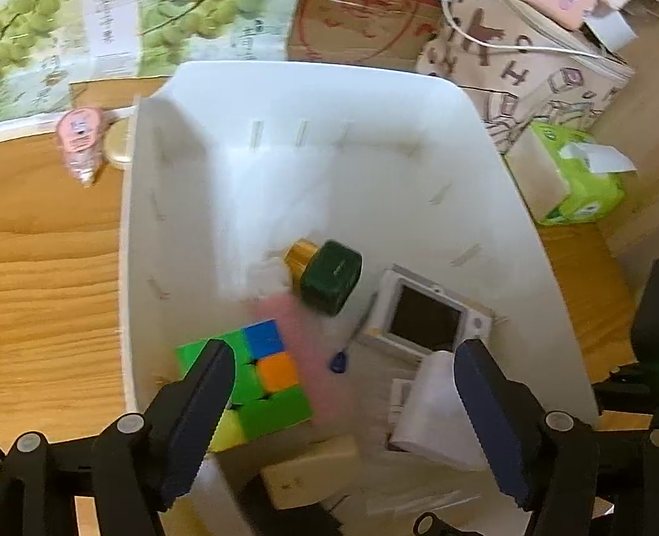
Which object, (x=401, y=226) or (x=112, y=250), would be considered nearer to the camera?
(x=112, y=250)

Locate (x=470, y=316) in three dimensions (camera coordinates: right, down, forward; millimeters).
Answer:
(99, 35, 256)

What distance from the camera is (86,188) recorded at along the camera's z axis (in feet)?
0.811

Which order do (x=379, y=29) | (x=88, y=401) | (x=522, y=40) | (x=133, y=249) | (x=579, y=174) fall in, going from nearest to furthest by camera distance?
(x=133, y=249), (x=88, y=401), (x=522, y=40), (x=579, y=174), (x=379, y=29)

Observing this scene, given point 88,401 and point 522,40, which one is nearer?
point 88,401

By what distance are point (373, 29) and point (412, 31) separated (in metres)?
0.049

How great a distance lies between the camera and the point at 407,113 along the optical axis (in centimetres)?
29.5

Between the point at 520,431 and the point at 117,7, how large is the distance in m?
0.408

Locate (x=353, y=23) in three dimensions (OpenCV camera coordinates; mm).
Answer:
(24, -259, 349)

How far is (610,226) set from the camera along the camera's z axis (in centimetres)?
37.4

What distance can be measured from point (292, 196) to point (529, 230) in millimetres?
174

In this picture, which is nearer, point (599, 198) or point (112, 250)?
point (112, 250)

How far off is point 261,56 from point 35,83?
0.803ft

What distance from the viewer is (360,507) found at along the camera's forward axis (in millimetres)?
204

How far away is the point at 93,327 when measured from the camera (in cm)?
21.3

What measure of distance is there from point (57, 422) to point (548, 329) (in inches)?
12.49

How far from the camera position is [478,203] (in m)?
0.270

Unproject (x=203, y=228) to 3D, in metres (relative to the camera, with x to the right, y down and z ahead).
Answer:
(-0.089, -0.027, 0.258)

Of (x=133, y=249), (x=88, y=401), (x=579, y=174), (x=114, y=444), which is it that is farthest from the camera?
(x=579, y=174)

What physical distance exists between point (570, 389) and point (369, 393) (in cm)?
13.1

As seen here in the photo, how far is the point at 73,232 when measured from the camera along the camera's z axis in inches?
9.15

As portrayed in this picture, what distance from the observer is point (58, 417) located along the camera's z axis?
18.3 centimetres

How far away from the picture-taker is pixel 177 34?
30.9cm
